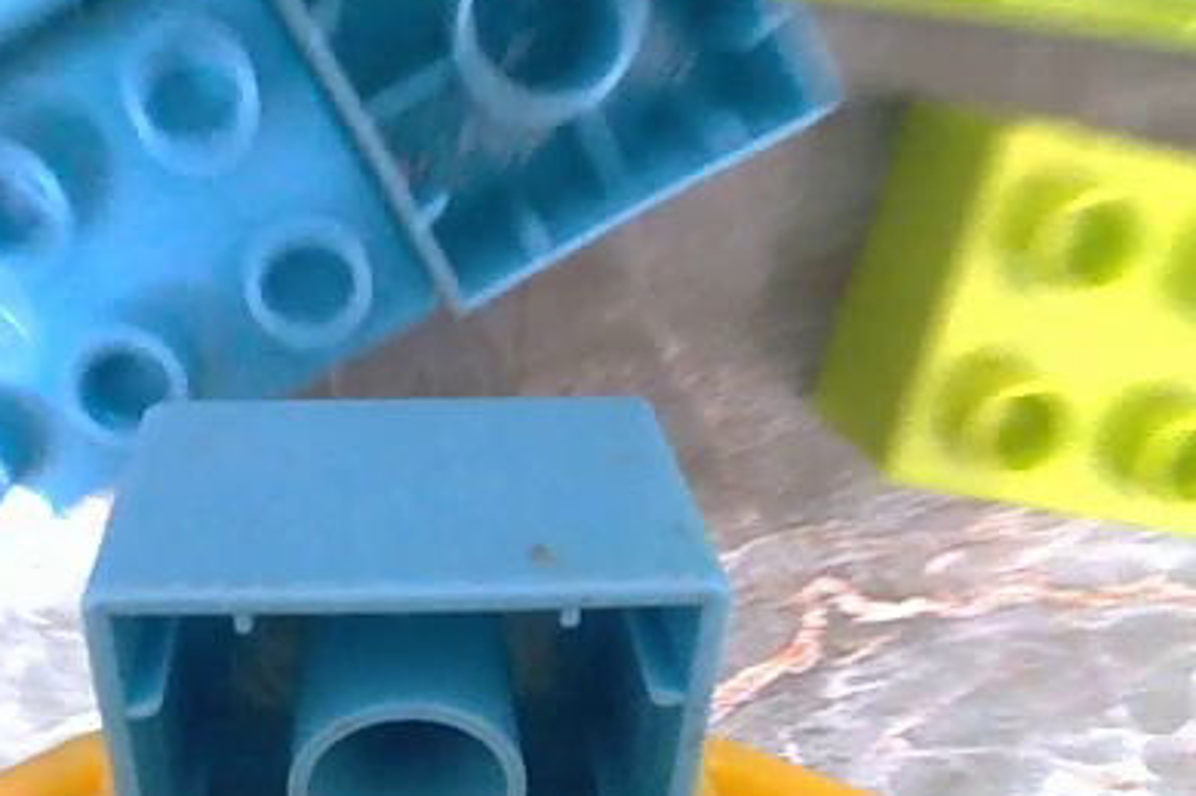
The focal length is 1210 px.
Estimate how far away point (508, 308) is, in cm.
11.6
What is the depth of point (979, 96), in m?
0.113
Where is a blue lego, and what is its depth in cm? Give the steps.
Location: (404, 640)
Opposite edges: (109, 742), (699, 742)
Size in pixels = 699 - 109 = 590 px
Real size: about 2.9 cm
Depth = focal length * real size / size in pixels = 1210 * 2.9 / 590 = 5.9 cm
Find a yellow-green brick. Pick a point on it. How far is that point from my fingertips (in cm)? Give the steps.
Where the fingertips would meet: at (426, 789), depth: about 9.3 cm
Yellow-green brick: at (1117, 330), depth: about 10.0 cm
Forward = object depth - fingertip depth = 10.0 - 9.3 = 0.7 cm
Right of the fingertips: about 5.8 cm
Down from the fingertips: about -3.6 cm
Distance = sqrt(forward^2 + right^2 + down^2) = sqrt(0.7^2 + 5.8^2 + (-3.6)^2) = 6.9 cm
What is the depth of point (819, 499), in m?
0.125
